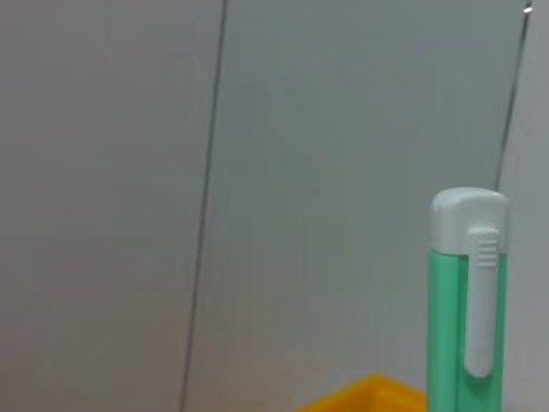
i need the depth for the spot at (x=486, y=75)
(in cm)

The camera is 64 cm from the spot at (x=486, y=75).

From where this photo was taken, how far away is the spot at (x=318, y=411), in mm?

Depth: 398 mm.

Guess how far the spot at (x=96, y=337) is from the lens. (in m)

Depth: 0.34 m.

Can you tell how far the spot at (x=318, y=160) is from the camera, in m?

0.46 m from the camera.

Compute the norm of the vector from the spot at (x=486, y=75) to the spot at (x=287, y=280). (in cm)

Just about 30 cm.

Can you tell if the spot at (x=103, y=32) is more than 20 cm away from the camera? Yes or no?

Yes.

